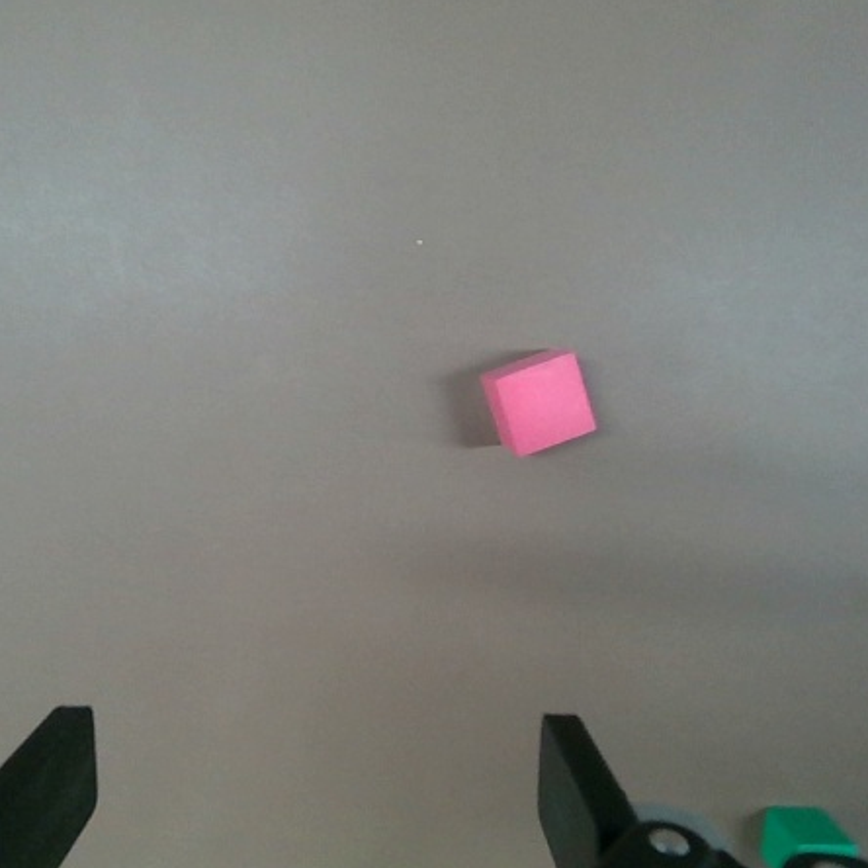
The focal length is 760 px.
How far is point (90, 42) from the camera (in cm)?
54.3
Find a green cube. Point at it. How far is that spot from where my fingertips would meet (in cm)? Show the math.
Where the fingertips would meet: pixel (318, 756), depth ≈ 16.4 cm
Green cube: pixel (796, 831), depth ≈ 64.0 cm
Forward = object depth - fingertip depth = 64.0 - 16.4 = 47.6 cm
Right of the fingertips ≈ 37.8 cm
Down from the fingertips ≈ 24.7 cm
Distance = √(forward² + right² + down²) = √(47.6² + 37.8² + 24.7²) = 65.6 cm
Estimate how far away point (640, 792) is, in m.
0.661
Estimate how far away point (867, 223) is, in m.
0.575
